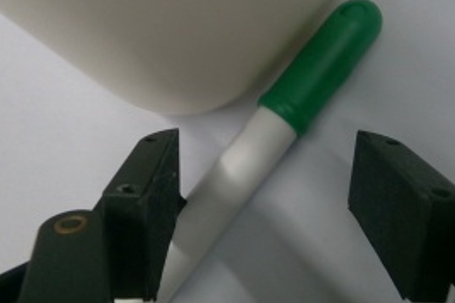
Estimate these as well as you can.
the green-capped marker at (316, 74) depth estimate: 10.9 cm
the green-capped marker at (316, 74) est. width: 1.6 cm
